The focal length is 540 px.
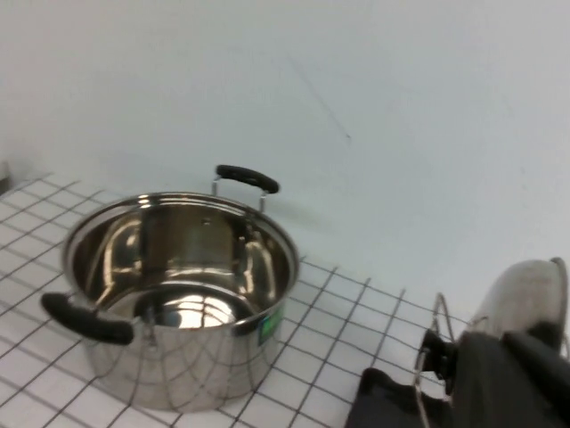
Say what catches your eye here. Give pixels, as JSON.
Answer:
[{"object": "lid", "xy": [525, 299]}]

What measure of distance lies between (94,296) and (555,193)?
50.5 centimetres

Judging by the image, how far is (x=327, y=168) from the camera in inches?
27.26

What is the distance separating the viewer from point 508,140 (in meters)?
0.579

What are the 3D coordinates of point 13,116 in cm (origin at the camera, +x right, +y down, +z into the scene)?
(-41.0, -16.7, 83.0)

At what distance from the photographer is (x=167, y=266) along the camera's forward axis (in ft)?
2.138

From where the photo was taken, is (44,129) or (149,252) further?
(44,129)

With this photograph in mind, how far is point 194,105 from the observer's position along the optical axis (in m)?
0.714

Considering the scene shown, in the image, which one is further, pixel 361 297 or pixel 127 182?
pixel 127 182

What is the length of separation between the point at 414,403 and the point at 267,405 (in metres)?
0.157

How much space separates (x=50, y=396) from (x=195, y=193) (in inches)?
10.11

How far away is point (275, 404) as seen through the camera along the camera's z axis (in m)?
0.553

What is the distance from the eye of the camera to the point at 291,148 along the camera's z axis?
27.39 inches

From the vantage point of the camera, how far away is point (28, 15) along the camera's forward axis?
72.7 cm

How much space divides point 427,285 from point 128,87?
48.3cm

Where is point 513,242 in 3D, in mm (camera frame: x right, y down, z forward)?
(271, 19, 641)

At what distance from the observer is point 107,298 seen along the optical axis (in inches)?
23.36

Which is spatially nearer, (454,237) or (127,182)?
(454,237)
